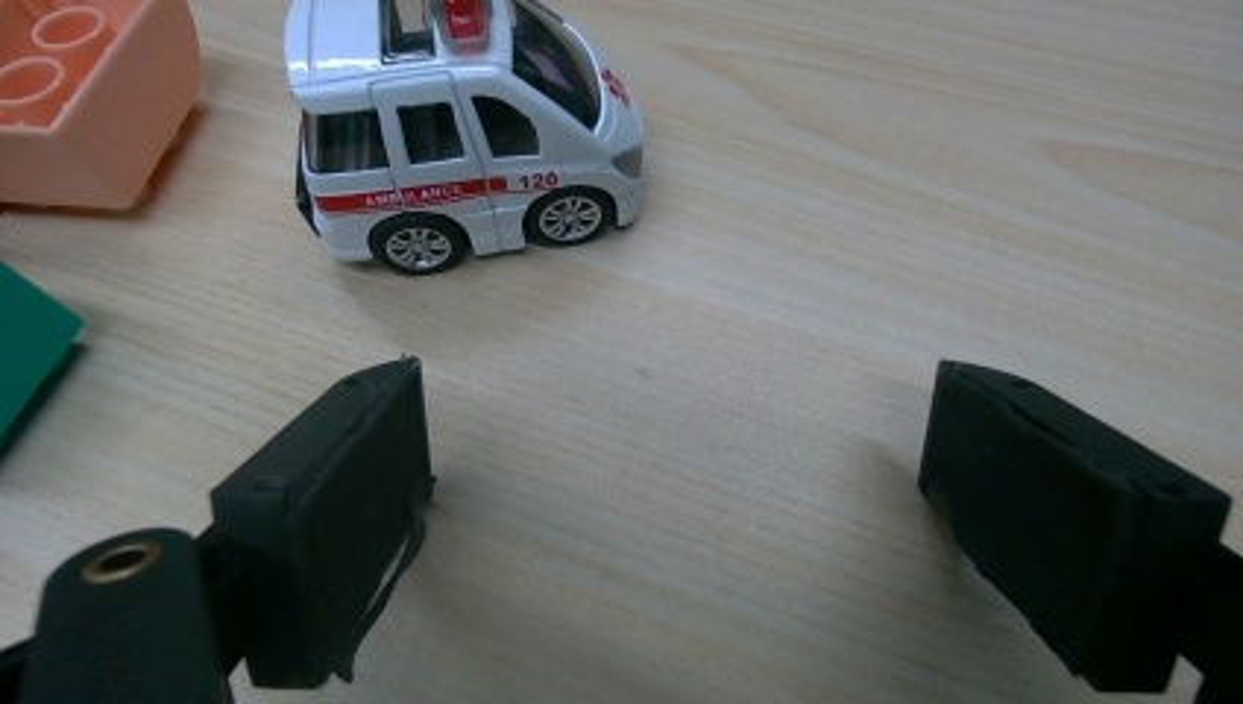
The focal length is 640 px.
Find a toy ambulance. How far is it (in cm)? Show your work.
Pixel: (473, 151)
Edge pixels: (303, 137), (643, 137)
Apparent size = 643 − 303 = 340 px
Actual size ≈ 5.7 cm
Depth = focal length × actual size / apparent size = 640 × 5.7 / 340 = 10.7 cm
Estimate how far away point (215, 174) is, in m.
0.14
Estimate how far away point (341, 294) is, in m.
0.12
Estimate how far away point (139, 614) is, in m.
0.04
